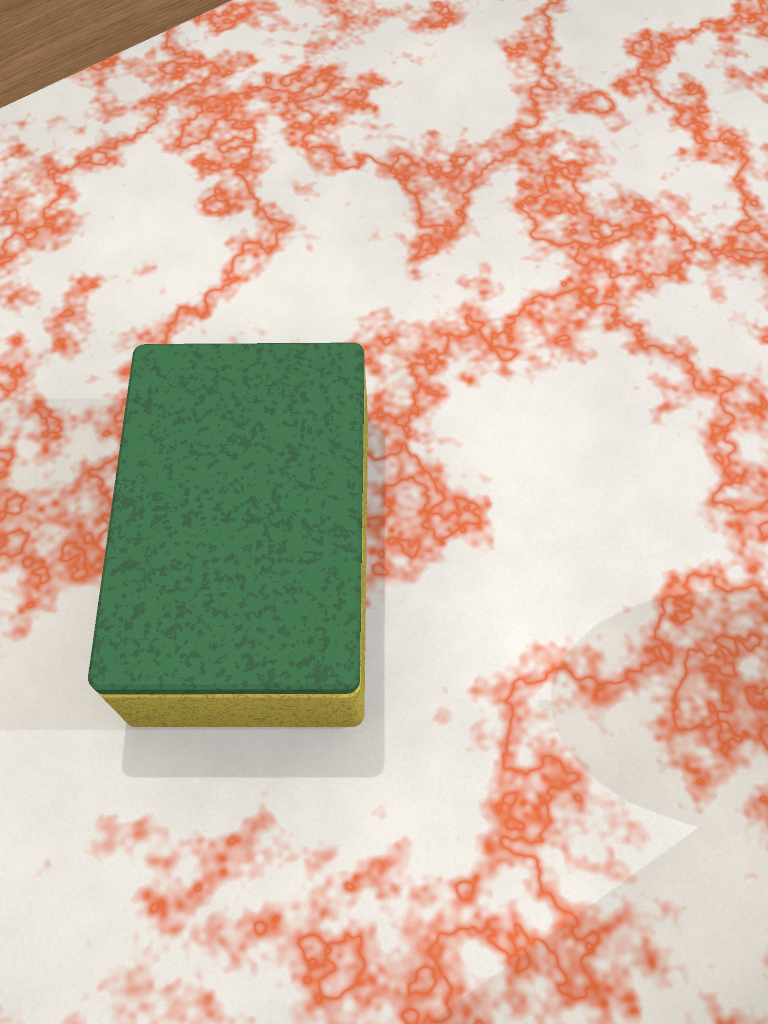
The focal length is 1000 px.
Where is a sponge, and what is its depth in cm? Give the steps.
Position in the image: (238, 539)
Endpoints: (226, 726), (230, 343)
Apparent size = √((230 − 226)² + (726 − 343)²) = 383 px
True size ≈ 10.7 cm
Distance = focal length × true size / apparent size = 1000 × 10.7 / 383 = 27.9 cm
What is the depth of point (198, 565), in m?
0.255
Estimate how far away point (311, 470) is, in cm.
26.7
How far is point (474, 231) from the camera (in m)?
0.353
